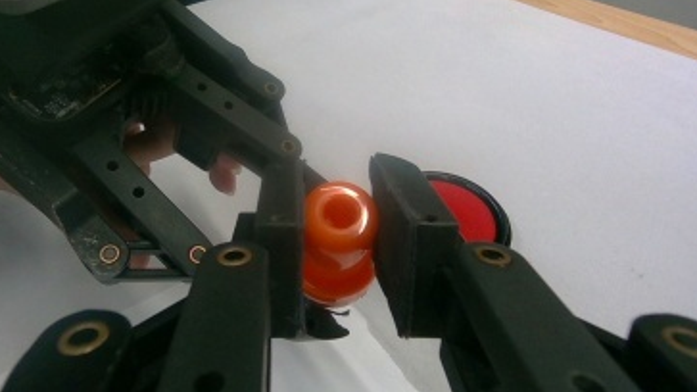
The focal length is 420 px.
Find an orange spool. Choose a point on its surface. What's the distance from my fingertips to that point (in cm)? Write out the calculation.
Where the fingertips would meet: at (333, 191), depth ≈ 11.2 cm
Orange spool: at (338, 206), depth ≈ 9.3 cm
Forward = object depth - fingertip depth = 9.3 - 11.2 = -1.9 cm
Right of the fingertips ≈ 0.0 cm
Down from the fingertips ≈ 0.2 cm
Straight-line distance = sqrt(forward^2 + right^2 + down^2) = sqrt((-1.9)^2 + 0.0^2 + 0.2^2) = 1.9 cm
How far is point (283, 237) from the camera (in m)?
0.074
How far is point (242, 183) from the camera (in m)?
0.260
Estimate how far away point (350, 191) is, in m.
0.093
